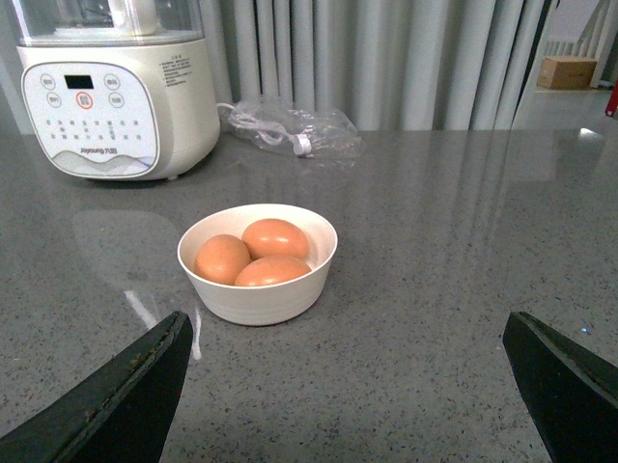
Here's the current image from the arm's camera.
Operator: What's the approach-axis offset to the round white bowl located at (259, 294) from the fingertips?
a. 82 mm
b. 174 mm
c. 57 mm
d. 120 mm
Robot: d.
Operator: Which direction and how far sideways to align the fingertips with the round white bowl located at (259, 294)?
a. 41 mm to the left
b. 41 mm to the right
Robot: a.
